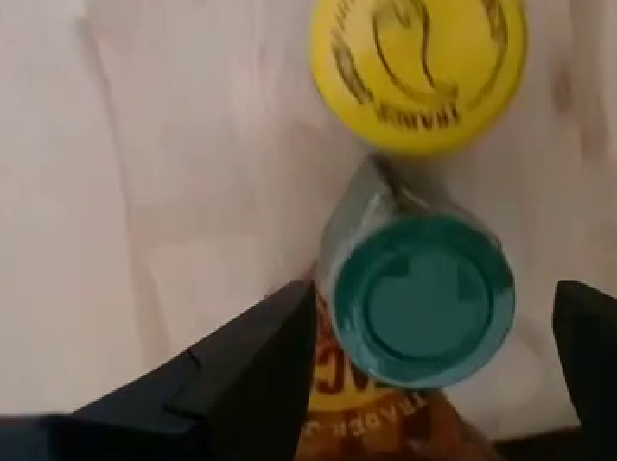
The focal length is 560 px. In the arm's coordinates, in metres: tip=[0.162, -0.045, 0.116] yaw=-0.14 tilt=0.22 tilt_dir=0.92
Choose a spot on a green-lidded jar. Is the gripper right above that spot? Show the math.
Green-lidded jar: at (415, 296)
Going straight down, the gripper lands at: (418, 287)
Error right in the picture ≈ -0.001 m
Error up in the picture ≈ -0.002 m
Picture right, in the arm's axes = (cos(yaw), sin(yaw)) = (cos(-0.14), sin(-0.14)) = (0.990, -0.140)
Picture up, in the arm's axes = (-sin(yaw), cos(yaw)) = (0.140, 0.990)
Move = error right * picture right + error up * picture up = -0.001 * (0.990, -0.140) + (-0.002) * (0.140, 0.990) = (-0.001, -0.002) m
New position = tip + move = (0.162, -0.045) + (-0.001, -0.002) = (0.161, -0.047) m
Length of the move = sqrt((-0.001)^2 + (-0.002)^2) = 0.002 m
Lined up (within 0.02 m)? 0.002 < 0.02, so yes
